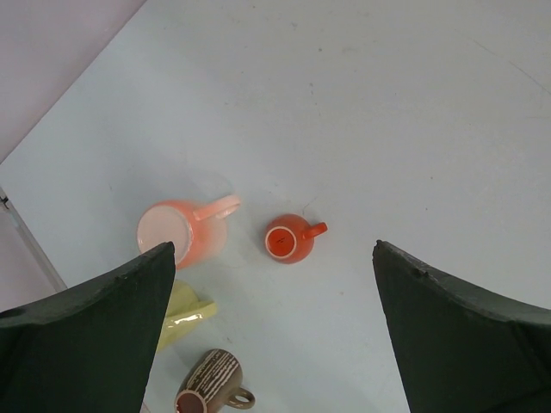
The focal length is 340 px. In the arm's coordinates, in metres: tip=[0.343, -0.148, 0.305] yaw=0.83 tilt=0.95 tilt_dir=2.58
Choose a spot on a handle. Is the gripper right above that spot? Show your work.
Handle: at (220, 208)
Spot straight below the gripper: (333, 232)
Offset right in the image ~ -0.132 m
Offset up in the image ~ 0.031 m
Image right, in the arm's axes = (cos(yaw), sin(yaw)) = (cos(0.83), sin(0.83)) = (0.675, 0.738)
Image up, in the arm's axes = (-sin(yaw), cos(yaw)) = (-0.738, 0.675)
Move = offset right * image right + offset up * image up = -0.132 * (0.675, 0.738) + 0.031 * (-0.738, 0.675) = (-0.112, -0.076) m
Goal = tip + move = (0.343, -0.148) + (-0.112, -0.076) = (0.231, -0.224) m
Length of the move = sqrt((-0.112)**2 + (-0.076)**2) = 0.135 m
Lined up (within 0.02 m)? 0.135 >= 0.02, so no
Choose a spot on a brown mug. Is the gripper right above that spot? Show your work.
Brown mug: at (211, 386)
Spot straight below the gripper: (333, 232)
Offset right in the image ~ -0.142 m
Offset up in the image ~ -0.181 m
Image right, in the arm's axes = (cos(yaw), sin(yaw)) = (cos(0.83), sin(0.83)) = (0.675, 0.738)
Image up, in the arm's axes = (-sin(yaw), cos(yaw)) = (-0.738, 0.675)
Move = offset right * image right + offset up * image up = -0.142 * (0.675, 0.738) + (-0.181) * (-0.738, 0.675) = (0.038, -0.227) m
Goal = tip + move = (0.343, -0.148) + (0.038, -0.227) = (0.381, -0.375) m
Length of the move = sqrt(0.038**2 + (-0.227)**2) = 0.230 m
Lined up (within 0.02 m)? 0.230 >= 0.02, so no
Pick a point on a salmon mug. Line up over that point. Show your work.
Salmon mug: at (192, 224)
Spot straight below the gripper: (333, 232)
Offset right in the image ~ -0.153 m
Offset up in the image ~ 0.013 m
Image right, in the arm's axes = (cos(yaw), sin(yaw)) = (cos(0.83), sin(0.83)) = (0.675, 0.738)
Image up, in the arm's axes = (-sin(yaw), cos(yaw)) = (-0.738, 0.675)
Move = offset right * image right + offset up * image up = -0.153 * (0.675, 0.738) + 0.013 * (-0.738, 0.675) = (-0.113, -0.104) m
Goal = tip + move = (0.343, -0.148) + (-0.113, -0.104) = (0.230, -0.252) m
Length of the move = sqrt((-0.113)**2 + (-0.104)**2) = 0.154 m
Lined up already (within 0.02 m)? 0.154 >= 0.02, so no
